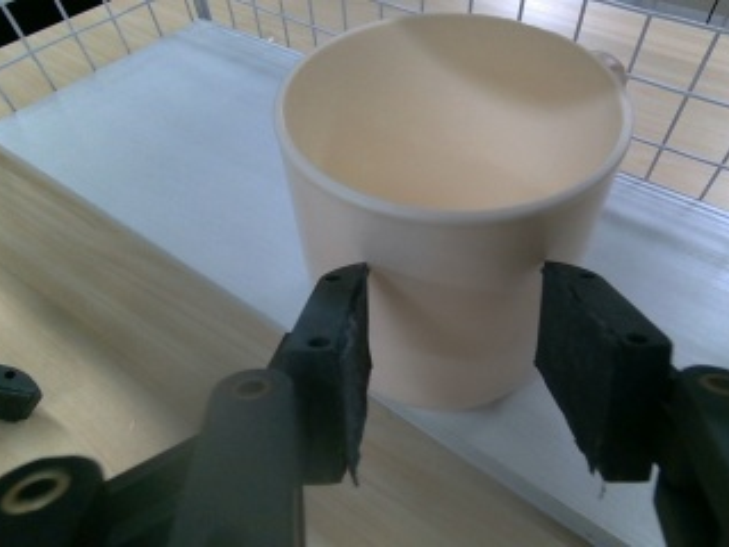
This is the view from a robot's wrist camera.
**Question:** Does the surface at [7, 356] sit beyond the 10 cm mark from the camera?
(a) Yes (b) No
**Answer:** (a) Yes

